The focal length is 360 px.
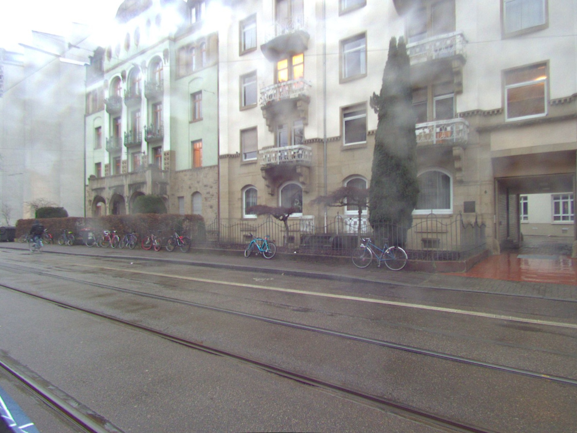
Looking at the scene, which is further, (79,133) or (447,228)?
(79,133)

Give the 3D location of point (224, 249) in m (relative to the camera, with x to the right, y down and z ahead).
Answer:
(-2.88, 1.46, 16.14)

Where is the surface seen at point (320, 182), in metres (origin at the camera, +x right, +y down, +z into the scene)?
(1.74, -1.79, 19.59)

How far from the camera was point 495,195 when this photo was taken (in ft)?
49.7

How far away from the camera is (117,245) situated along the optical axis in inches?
819

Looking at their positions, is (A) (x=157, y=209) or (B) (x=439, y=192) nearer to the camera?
(B) (x=439, y=192)

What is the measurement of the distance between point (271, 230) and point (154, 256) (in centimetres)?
729

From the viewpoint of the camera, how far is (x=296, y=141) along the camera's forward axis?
21.3 metres

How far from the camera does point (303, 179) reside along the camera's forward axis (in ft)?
63.5

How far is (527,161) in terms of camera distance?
14.7 m

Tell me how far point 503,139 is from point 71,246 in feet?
84.8

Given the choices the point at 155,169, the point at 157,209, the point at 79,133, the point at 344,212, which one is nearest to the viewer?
the point at 344,212

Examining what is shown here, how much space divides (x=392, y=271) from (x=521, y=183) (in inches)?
479

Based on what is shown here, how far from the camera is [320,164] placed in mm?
19603

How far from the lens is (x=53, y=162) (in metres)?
46.1

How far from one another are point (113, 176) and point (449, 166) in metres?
28.4

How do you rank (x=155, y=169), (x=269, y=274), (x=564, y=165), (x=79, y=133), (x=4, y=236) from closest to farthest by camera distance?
(x=269, y=274)
(x=564, y=165)
(x=155, y=169)
(x=4, y=236)
(x=79, y=133)

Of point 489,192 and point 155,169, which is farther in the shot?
point 155,169

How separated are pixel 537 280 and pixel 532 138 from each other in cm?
726

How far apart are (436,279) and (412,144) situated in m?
4.28

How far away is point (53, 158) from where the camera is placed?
1813 inches

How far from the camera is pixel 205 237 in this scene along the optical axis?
2096cm

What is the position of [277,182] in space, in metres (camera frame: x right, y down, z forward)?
(-0.65, -1.94, 21.02)
